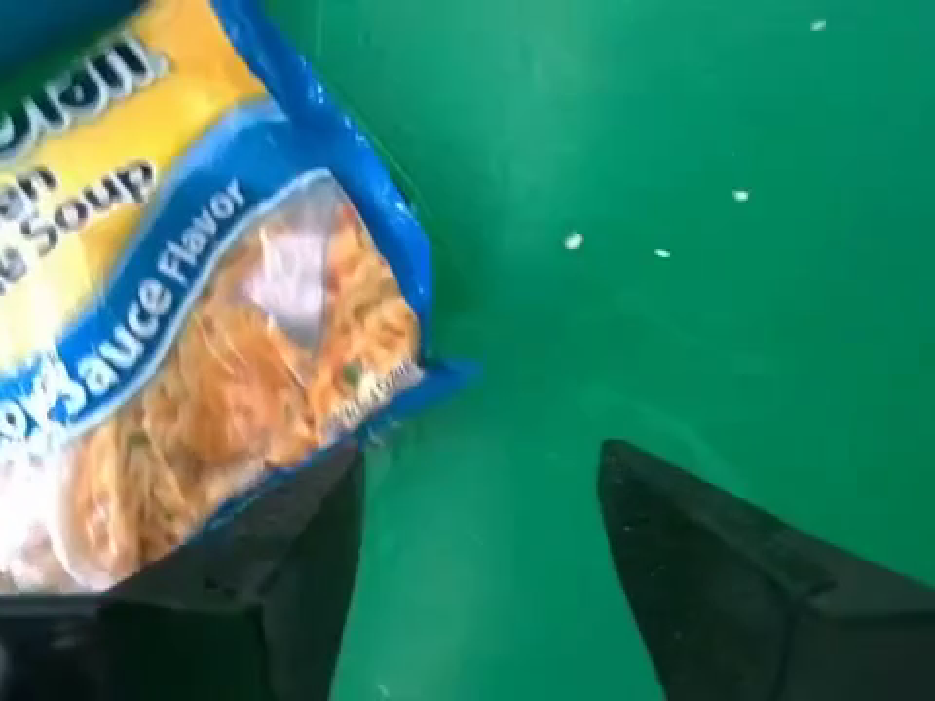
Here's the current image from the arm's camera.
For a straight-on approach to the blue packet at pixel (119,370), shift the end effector 7.5 cm left and 0.7 cm up.
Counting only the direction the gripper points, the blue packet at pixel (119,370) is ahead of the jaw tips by 2.7 cm.
